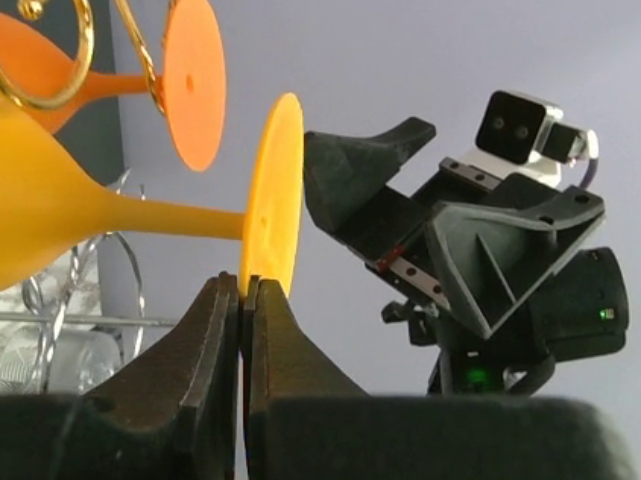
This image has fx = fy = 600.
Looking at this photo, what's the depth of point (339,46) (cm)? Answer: About 76 cm.
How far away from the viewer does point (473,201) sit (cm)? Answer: About 38 cm.
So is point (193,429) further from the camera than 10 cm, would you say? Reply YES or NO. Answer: NO.
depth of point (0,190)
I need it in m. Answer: About 0.15 m.
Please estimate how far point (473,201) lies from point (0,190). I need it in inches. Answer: About 12 in.
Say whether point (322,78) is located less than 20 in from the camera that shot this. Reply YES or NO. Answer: NO.
